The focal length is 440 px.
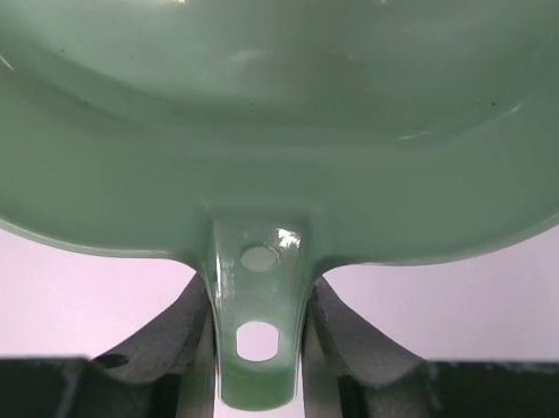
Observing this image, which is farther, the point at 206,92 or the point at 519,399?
the point at 206,92

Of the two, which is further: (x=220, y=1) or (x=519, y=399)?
(x=220, y=1)

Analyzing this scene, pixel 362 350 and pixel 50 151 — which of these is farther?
pixel 50 151

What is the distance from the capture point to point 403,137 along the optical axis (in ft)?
0.356

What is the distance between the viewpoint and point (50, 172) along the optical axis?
97 mm

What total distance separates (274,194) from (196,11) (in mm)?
45

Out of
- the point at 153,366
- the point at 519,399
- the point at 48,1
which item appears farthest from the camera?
the point at 48,1

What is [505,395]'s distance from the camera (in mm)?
33

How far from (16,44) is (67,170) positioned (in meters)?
0.030

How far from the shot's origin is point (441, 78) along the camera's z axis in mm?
101

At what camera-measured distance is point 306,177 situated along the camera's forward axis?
0.108 metres

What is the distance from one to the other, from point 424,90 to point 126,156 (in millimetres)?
73

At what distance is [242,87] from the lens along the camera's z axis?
104 millimetres

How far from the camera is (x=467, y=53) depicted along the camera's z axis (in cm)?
9.8

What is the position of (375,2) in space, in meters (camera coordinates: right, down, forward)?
(0.020, -0.043, 0.090)

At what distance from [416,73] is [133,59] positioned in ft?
0.216

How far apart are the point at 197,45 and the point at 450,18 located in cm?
5.6

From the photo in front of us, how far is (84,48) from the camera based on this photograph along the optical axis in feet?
0.318

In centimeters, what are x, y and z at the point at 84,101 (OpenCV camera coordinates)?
(-4.7, -2.6, 10.3)

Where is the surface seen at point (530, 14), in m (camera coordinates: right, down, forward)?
(0.053, -0.041, 0.091)

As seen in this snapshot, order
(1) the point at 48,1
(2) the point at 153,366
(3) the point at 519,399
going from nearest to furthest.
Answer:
(3) the point at 519,399, (2) the point at 153,366, (1) the point at 48,1

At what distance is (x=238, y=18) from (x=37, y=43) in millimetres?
46

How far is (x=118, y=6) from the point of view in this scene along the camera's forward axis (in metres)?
0.091
